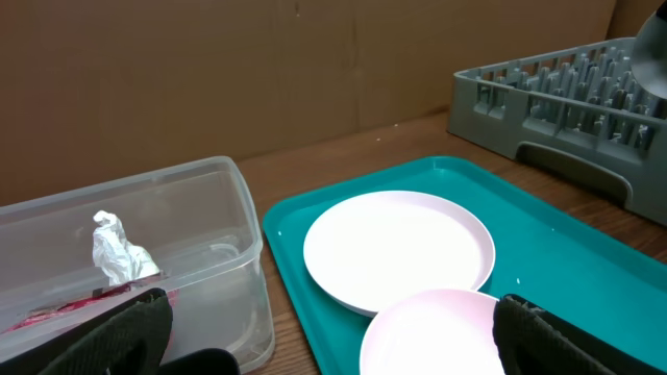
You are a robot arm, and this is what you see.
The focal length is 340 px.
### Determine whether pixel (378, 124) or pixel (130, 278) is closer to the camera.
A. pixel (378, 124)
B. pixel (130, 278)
B

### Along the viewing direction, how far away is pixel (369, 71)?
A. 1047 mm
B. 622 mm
B

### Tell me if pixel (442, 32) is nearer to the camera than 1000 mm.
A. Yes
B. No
A

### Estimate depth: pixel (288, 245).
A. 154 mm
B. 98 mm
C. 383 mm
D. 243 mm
C

